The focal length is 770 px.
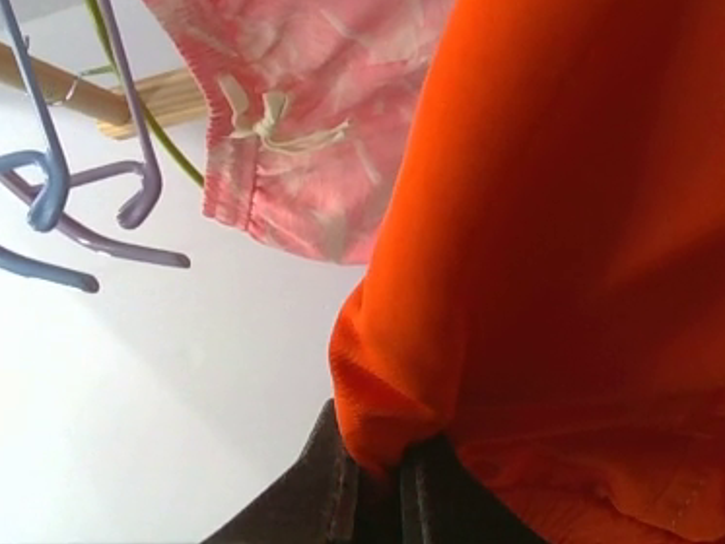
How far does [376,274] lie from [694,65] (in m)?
0.079

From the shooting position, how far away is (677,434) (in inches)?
6.95

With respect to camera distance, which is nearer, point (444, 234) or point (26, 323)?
point (444, 234)

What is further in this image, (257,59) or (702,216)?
(257,59)

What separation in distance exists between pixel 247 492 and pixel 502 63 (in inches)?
28.59

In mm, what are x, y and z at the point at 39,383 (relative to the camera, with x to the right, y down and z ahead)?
(-353, 123, 843)

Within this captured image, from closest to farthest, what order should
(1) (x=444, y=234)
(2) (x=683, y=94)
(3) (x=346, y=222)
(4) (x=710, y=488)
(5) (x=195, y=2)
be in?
1. (1) (x=444, y=234)
2. (2) (x=683, y=94)
3. (4) (x=710, y=488)
4. (5) (x=195, y=2)
5. (3) (x=346, y=222)

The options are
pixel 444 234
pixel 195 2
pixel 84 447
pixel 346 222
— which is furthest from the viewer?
pixel 84 447

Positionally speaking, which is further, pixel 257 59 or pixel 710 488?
pixel 257 59

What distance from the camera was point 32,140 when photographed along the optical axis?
0.862 m

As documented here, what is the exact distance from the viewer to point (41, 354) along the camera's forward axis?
843 millimetres

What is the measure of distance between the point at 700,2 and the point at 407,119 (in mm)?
473

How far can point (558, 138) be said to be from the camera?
139 millimetres

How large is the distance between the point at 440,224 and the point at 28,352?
831 mm

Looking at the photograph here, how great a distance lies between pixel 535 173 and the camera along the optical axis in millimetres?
139

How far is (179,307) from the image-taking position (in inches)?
31.65

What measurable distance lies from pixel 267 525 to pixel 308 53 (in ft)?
1.677

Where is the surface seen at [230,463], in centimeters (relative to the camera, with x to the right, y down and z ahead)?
(-13.6, 19.8, 78.6)

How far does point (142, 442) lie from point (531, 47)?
0.771 m

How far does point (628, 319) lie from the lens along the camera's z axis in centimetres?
16.7

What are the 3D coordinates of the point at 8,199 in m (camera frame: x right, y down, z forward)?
(-0.391, -0.080, 0.864)

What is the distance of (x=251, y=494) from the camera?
0.779 meters

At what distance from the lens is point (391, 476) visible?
111mm
